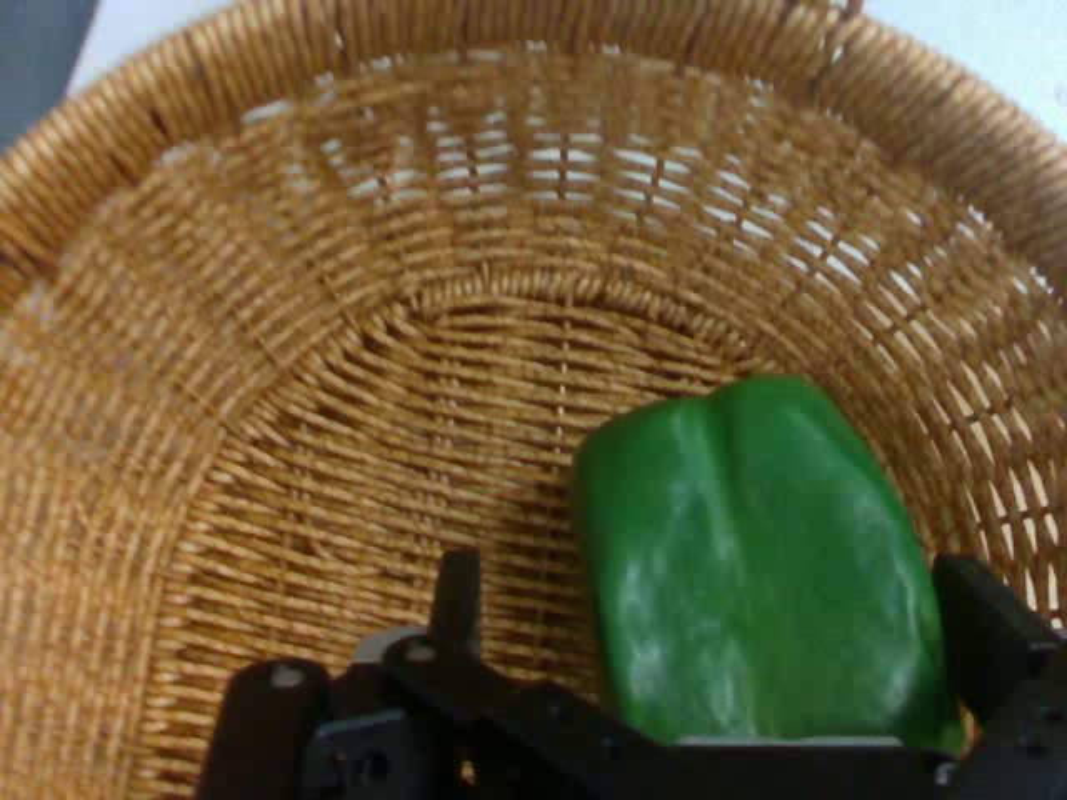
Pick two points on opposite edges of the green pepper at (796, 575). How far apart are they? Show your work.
Physical size ≈ 5.8 cm
Edge pixels: (596, 615), (923, 550)
Apparent size = sqrt((923 - 596)^2 + (615 - 550)^2) = 333 px
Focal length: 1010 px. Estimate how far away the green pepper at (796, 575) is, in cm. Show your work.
Distance from the camera = focal length * physical size / apparent size = 1010 * 5.8 / 333 = 17.6 cm
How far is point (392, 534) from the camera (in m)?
0.243
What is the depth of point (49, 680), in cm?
22.2
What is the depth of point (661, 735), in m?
0.171
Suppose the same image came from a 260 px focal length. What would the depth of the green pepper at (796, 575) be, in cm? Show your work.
Distance from the camera = focal length * physical size / apparent size = 260 * 5.8 / 333 = 4.5 cm
